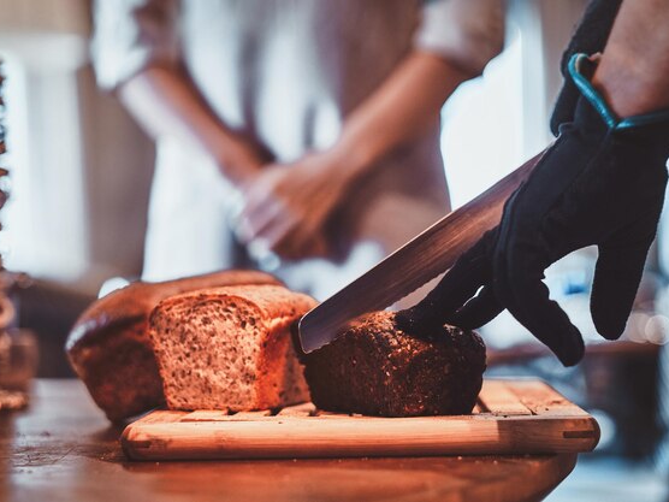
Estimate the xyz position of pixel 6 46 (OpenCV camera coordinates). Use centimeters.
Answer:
(-96, -60, 256)

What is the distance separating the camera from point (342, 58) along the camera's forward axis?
2.43 metres

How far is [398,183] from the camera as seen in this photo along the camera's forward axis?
2339 millimetres

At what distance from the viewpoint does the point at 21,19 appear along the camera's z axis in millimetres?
2389

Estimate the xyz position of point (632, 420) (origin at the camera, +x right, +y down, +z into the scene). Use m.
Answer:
(1.51, 0.86, 4.46)

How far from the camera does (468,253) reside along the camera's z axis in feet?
2.81

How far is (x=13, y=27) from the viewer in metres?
2.38

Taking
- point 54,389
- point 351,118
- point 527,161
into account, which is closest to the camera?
point 527,161

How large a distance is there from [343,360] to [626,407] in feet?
13.0

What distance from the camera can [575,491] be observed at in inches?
155

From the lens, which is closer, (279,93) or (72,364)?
(72,364)

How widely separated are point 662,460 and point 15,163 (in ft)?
10.2

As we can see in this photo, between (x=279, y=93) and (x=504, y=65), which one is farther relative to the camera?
(x=504, y=65)

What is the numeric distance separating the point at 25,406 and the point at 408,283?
66cm

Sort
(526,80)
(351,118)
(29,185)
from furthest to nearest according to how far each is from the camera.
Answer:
(526,80), (29,185), (351,118)

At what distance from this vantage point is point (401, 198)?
2.36m

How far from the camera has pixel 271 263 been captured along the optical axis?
94.3 inches

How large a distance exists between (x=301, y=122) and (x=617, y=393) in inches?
118

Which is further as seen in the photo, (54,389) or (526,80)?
(526,80)

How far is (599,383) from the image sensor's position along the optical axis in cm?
454

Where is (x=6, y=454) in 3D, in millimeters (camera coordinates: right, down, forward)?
(-336, 208, 892)

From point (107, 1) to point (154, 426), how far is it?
1.77m

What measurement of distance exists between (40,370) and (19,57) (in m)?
1.02
